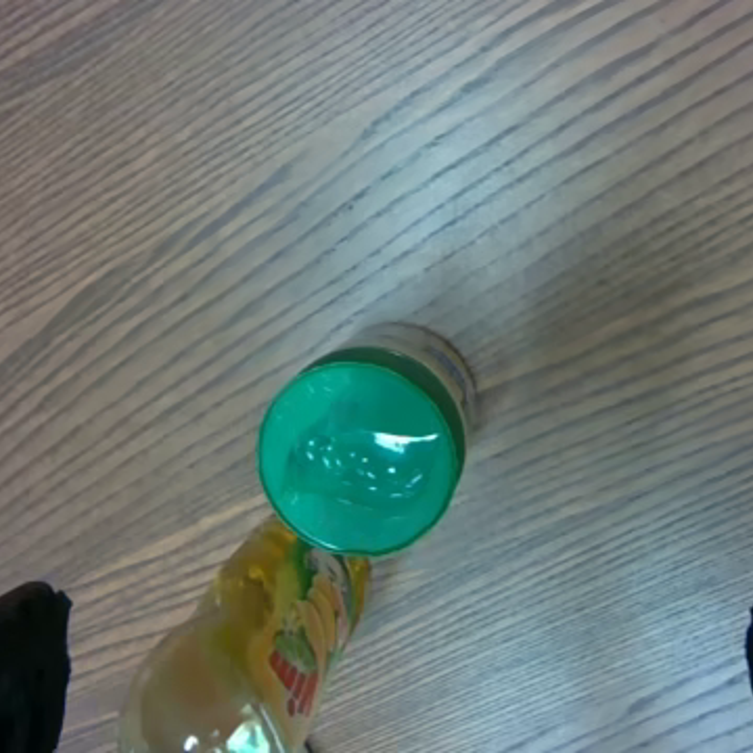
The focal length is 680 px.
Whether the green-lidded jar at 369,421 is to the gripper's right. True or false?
false
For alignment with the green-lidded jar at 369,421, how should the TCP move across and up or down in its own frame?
1.8 centimetres to the left / 2.9 centimetres down
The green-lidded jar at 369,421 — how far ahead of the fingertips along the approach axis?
about 11.2 centimetres
